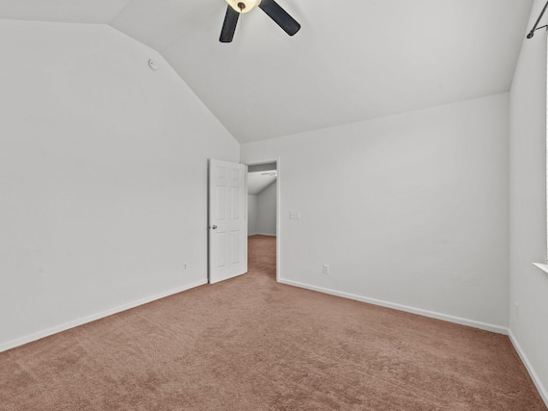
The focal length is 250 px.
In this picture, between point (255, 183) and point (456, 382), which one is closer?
point (456, 382)

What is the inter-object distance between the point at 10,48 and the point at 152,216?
6.69 feet

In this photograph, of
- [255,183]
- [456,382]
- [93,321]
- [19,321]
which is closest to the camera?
[456,382]

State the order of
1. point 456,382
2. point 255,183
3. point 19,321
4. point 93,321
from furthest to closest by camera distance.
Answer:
point 255,183
point 93,321
point 19,321
point 456,382

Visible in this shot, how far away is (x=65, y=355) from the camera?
215 cm

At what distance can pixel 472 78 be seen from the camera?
2.44m

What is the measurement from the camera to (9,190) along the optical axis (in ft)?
7.46

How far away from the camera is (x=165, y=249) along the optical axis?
350 centimetres

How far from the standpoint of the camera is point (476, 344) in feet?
7.52

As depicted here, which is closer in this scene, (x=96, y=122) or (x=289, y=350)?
(x=289, y=350)

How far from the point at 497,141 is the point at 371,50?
1524mm

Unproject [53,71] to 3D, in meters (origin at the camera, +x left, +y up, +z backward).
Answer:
(2.19, 1.33, -2.53)

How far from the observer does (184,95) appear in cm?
373

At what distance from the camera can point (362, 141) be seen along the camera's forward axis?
3.33 metres

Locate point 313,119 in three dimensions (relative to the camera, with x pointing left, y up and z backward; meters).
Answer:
(-0.55, 1.20, -3.56)

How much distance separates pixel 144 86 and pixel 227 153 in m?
1.57

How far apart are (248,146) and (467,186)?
3.22 metres

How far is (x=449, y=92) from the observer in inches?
104

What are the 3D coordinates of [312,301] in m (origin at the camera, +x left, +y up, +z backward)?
(-0.50, -1.26, -3.32)

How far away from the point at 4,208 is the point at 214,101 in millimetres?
2700

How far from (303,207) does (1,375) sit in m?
3.42

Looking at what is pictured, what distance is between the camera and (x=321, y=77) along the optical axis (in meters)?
2.93
